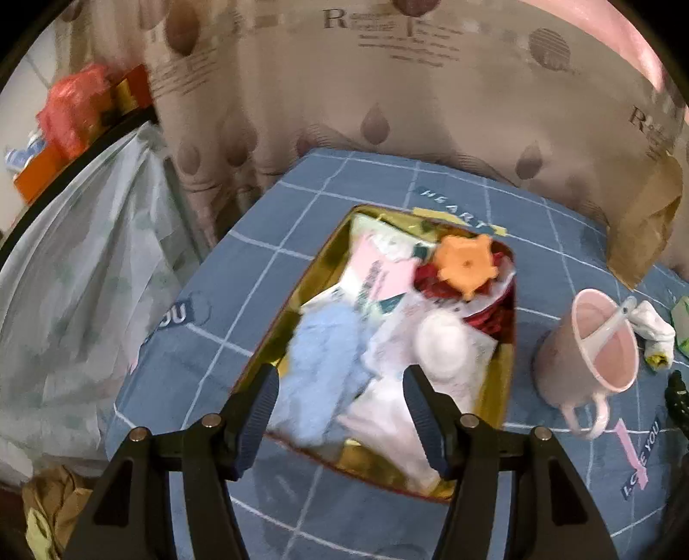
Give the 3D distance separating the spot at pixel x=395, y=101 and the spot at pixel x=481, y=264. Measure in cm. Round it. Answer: 34
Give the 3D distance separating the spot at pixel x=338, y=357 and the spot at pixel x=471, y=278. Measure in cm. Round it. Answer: 12
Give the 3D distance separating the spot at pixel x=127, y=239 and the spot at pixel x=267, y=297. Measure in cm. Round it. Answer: 48
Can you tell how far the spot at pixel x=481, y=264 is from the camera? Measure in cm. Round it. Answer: 19
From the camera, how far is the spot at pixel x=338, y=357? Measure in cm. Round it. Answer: 18
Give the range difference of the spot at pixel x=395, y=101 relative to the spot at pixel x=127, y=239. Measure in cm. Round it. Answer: -11
